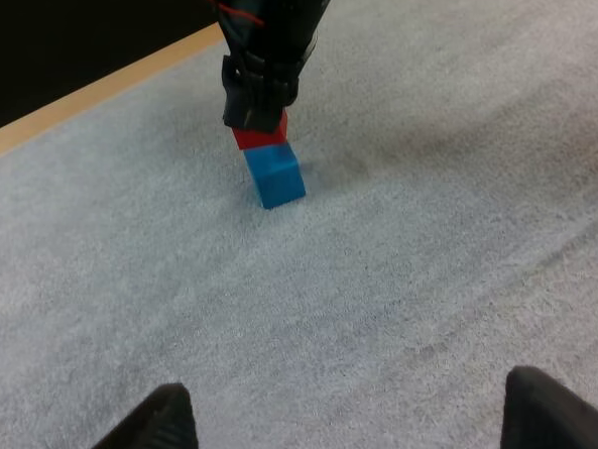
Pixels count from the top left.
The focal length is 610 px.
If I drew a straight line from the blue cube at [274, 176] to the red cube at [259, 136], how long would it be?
Straight line: 43 mm.
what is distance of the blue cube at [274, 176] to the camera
It's about 517 mm away.
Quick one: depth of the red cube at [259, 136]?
Looks like 486 mm.
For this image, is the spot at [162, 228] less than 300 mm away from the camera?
no
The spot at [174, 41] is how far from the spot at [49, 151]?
Estimated: 227 mm.
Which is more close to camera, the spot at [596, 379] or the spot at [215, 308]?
Closer: the spot at [596, 379]
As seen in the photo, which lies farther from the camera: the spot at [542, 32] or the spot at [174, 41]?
That would be the spot at [174, 41].
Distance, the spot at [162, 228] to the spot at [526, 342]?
315 mm
